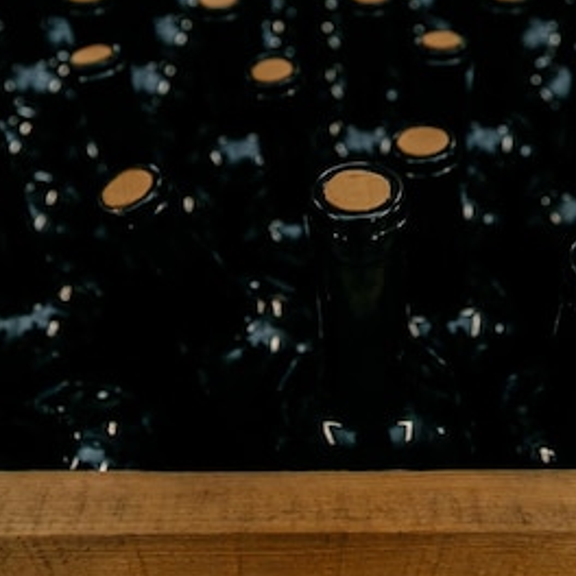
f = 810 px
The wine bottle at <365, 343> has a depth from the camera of 24 cm.
